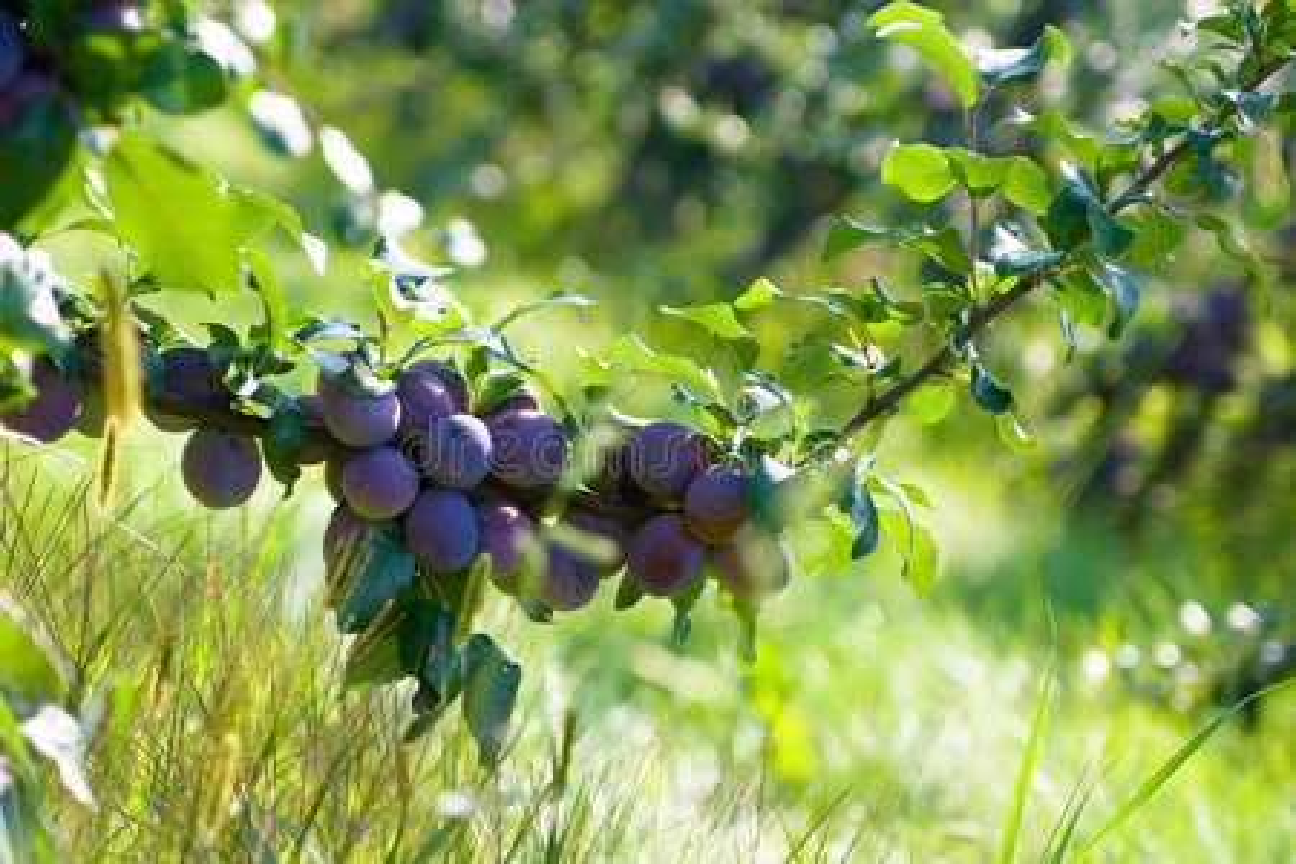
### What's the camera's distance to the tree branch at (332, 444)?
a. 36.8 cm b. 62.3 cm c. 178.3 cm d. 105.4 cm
d

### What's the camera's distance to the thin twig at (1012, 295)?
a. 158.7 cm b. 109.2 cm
b

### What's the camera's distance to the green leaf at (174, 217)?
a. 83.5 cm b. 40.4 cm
a

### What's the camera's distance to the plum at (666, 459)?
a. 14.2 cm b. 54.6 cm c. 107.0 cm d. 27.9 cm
c

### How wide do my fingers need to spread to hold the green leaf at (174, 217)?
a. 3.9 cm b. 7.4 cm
a

